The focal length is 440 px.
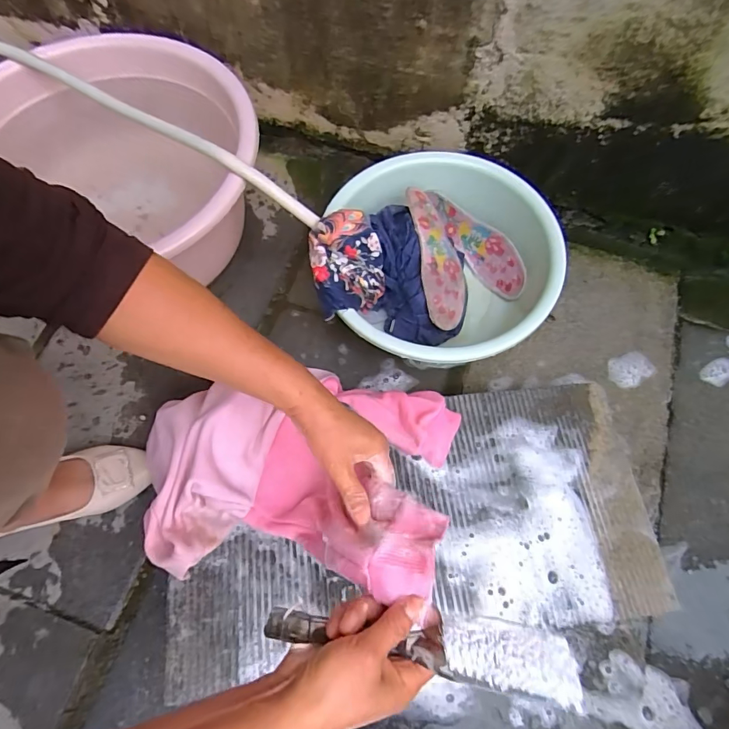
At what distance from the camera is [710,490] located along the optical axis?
644 mm

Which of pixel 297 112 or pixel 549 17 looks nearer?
pixel 549 17

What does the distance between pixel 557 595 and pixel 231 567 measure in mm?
387

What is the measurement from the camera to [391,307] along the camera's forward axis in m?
0.709

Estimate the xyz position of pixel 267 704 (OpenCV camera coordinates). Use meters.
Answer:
(-0.064, 0.227, 0.295)

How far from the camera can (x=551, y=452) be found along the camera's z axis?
60.5 centimetres

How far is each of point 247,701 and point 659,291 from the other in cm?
83.2

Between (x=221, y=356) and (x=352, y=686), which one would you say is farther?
(x=221, y=356)

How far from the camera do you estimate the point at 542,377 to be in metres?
0.706

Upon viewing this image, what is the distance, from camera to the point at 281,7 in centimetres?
66.8

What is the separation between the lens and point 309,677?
11.86 inches

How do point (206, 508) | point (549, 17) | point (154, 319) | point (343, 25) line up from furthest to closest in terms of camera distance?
1. point (343, 25)
2. point (549, 17)
3. point (206, 508)
4. point (154, 319)

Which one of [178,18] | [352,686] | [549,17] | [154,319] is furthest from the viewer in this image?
[178,18]

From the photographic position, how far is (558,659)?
0.306m

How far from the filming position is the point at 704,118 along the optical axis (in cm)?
62.9

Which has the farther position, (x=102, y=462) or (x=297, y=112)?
(x=297, y=112)

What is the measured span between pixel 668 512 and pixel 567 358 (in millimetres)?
260

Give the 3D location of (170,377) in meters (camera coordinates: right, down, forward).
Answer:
(-0.305, 0.021, 0.694)

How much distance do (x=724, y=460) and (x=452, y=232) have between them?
1.797 ft

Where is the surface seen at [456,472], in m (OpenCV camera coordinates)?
(0.120, 0.141, 0.577)

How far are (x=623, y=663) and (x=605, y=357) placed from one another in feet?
1.393

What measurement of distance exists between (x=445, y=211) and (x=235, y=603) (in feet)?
2.156

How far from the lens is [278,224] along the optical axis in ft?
2.679
